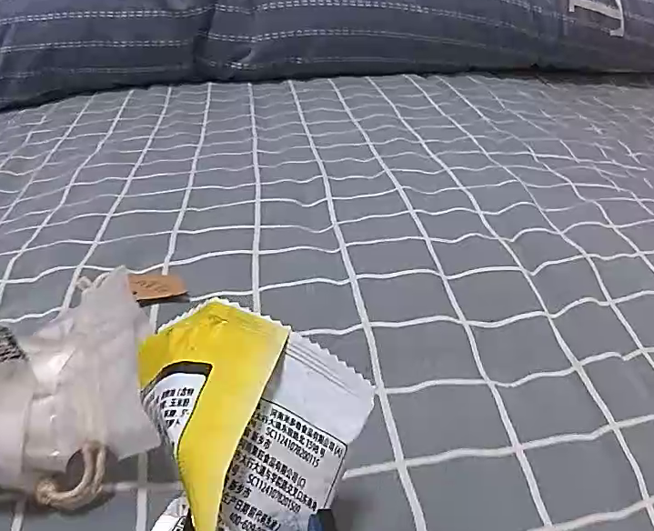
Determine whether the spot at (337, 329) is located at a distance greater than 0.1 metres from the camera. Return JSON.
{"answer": true}
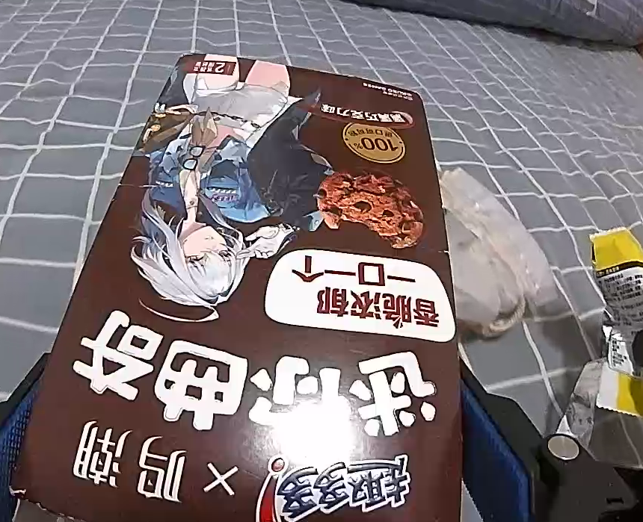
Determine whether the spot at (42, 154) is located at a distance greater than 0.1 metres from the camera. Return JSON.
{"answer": true}
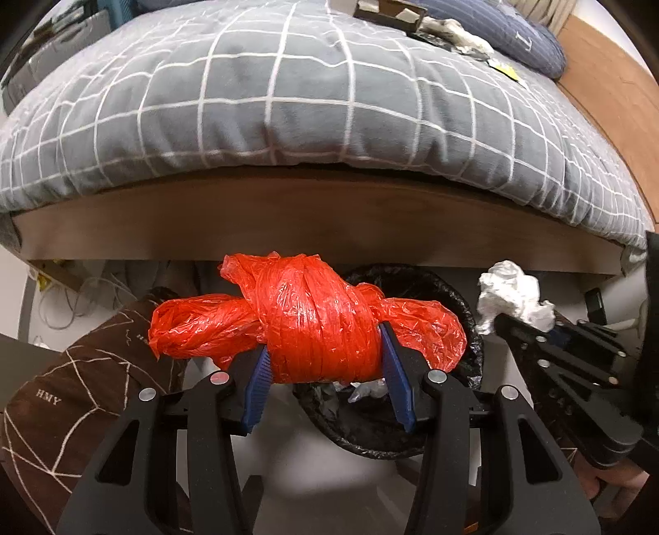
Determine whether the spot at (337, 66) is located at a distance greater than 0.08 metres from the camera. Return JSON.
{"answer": true}
